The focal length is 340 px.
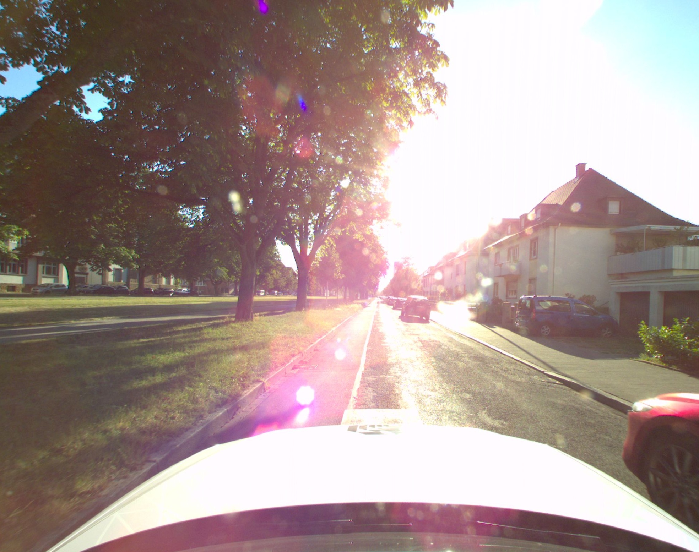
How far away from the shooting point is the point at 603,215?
2340 cm

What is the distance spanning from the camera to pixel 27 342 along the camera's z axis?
767 centimetres

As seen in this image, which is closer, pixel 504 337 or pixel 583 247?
pixel 504 337

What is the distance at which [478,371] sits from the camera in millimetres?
7347

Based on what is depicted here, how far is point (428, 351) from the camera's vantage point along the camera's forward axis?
32.3 feet

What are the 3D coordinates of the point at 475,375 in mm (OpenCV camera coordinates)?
(2664, 2052, 6937)

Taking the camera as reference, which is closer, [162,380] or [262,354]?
[162,380]

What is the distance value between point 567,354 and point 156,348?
1120 cm

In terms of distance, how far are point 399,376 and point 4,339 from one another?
337 inches

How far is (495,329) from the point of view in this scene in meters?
17.9

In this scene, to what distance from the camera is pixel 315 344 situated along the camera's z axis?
11.0 m

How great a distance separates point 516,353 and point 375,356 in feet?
15.9

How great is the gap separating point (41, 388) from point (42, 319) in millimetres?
12383

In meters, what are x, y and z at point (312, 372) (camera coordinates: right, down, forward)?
(-0.77, 2.08, 7.44)

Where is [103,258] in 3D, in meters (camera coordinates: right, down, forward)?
(-23.62, -1.54, 35.12)

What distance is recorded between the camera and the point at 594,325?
46.9ft

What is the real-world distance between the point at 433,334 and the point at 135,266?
44438mm

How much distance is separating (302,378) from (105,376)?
314 centimetres

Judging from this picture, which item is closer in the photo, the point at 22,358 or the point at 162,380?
the point at 162,380

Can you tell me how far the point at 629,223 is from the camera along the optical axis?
22517 millimetres

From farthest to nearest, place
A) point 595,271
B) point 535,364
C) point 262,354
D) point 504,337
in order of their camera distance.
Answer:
point 595,271 → point 504,337 → point 535,364 → point 262,354

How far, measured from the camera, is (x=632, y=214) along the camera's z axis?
2330 cm

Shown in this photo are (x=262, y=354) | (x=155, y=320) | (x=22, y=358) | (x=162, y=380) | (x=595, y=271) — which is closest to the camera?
(x=162, y=380)
